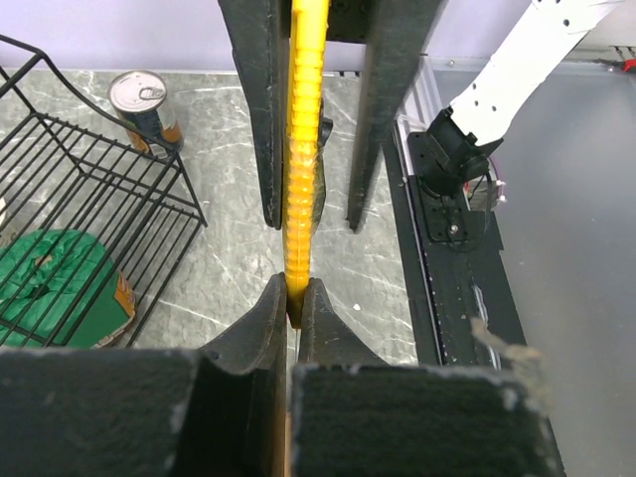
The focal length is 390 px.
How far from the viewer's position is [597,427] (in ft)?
1.585

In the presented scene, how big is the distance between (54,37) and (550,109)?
0.874 metres

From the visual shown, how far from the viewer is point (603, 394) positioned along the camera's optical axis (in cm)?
50.1

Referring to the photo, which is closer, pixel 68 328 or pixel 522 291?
pixel 68 328

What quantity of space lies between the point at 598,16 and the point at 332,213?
365 millimetres

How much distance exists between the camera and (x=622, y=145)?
0.687 metres

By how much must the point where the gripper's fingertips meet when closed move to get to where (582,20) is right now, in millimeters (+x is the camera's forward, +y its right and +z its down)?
(192, 242, -213)

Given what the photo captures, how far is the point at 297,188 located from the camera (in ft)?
0.389

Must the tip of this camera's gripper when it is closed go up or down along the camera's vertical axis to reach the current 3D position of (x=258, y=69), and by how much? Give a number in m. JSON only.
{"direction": "up", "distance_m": 0.064}

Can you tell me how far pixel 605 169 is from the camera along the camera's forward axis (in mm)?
660

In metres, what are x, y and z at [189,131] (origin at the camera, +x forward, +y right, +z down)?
(0.620, -0.203, -0.175)

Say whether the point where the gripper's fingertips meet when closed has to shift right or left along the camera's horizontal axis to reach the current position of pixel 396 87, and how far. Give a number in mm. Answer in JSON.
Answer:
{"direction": "right", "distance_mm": 28}

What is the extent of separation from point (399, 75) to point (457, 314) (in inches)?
18.91

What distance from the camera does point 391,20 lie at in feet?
0.323

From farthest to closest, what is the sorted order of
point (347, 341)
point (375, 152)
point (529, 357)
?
point (529, 357) → point (375, 152) → point (347, 341)

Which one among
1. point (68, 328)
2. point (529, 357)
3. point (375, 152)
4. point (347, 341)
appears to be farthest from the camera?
point (529, 357)

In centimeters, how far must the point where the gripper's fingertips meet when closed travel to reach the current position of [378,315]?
39.2

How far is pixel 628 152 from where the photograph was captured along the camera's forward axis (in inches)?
26.85

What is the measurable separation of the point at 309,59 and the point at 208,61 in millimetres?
683

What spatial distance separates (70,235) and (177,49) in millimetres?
432

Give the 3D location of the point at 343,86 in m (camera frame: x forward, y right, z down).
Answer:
(0.691, 0.048, -0.274)

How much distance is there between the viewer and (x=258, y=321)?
9.9 centimetres

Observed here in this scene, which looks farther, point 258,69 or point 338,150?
point 338,150

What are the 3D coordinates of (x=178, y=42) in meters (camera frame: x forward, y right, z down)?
(0.663, -0.238, -0.342)

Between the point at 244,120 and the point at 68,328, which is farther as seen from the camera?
the point at 244,120

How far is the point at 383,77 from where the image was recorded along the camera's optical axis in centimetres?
10.6

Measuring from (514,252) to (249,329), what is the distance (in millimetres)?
574
